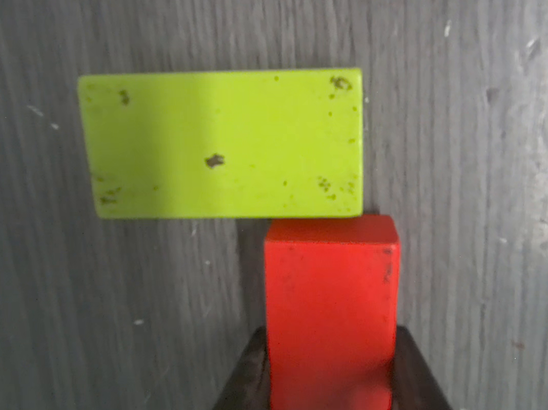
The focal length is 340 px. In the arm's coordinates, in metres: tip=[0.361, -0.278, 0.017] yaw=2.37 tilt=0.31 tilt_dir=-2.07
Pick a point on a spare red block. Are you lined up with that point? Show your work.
Spare red block: pixel (329, 279)
Spot straight below the gripper: (325, 348)
Gap right in the picture ≈ 0.002 m
Gap up in the picture ≈ 0.028 m
Picture right, in the arm's axes = (cos(yaw), sin(yaw)) = (cos(2.37), sin(2.37)) = (-0.717, 0.697)
Picture up, in the arm's axes = (-sin(yaw), cos(yaw)) = (-0.697, -0.717)
Move = gap right × picture right + gap up × picture up = 0.002 × (-0.717, 0.697) + 0.028 × (-0.697, -0.717) = (-0.021, -0.019) m
Target = tip + move = (0.361, -0.278) + (-0.021, -0.019) = (0.340, -0.297) m
Length of the move = √((-0.021)² + (-0.019)²) = 0.028 m
Lined up (within 0.02 m)? 0.028 ≥ 0.02, so no
